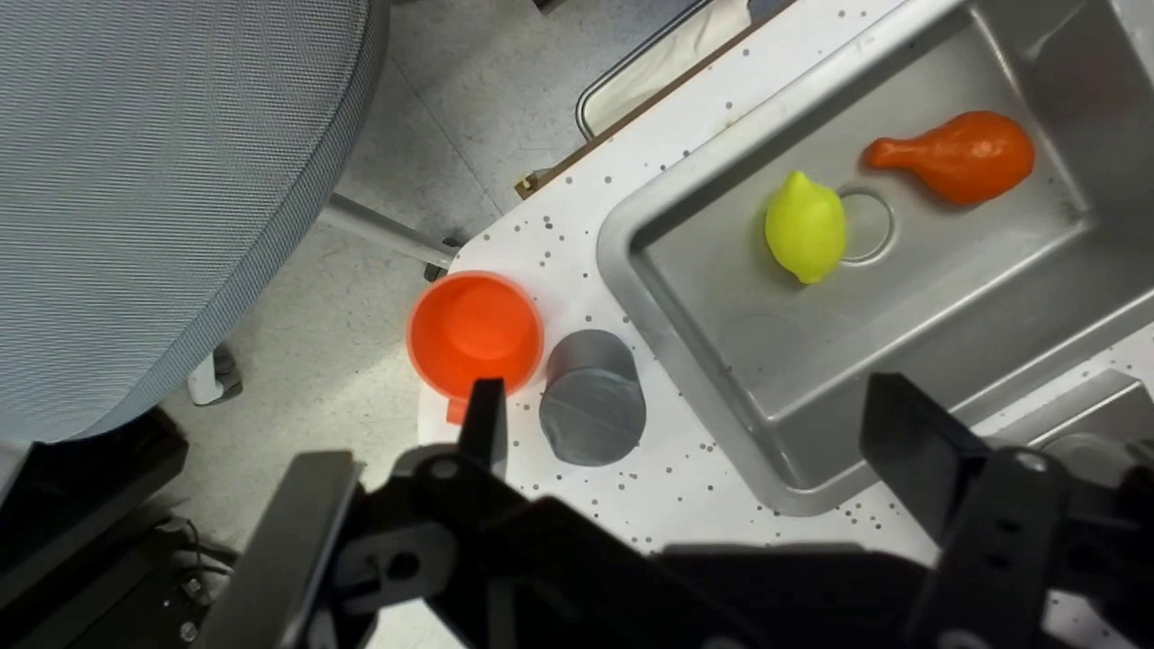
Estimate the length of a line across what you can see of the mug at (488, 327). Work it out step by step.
True size ≈ 6.3 cm
Opposite edges: (417, 372), (530, 302)
Size in the image = sqrt((530 - 417)^2 + (372 - 302)^2) = 133 px
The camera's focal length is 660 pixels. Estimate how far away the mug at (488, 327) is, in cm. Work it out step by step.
Depth = focal length * true size / size in the image = 660 * 6.3 / 133 = 31.3 cm
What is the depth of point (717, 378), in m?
0.34
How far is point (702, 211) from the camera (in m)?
0.37
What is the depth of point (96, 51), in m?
0.39
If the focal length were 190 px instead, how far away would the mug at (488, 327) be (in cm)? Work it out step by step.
Depth = focal length * true size / size in the image = 190 * 6.3 / 133 = 9.0 cm
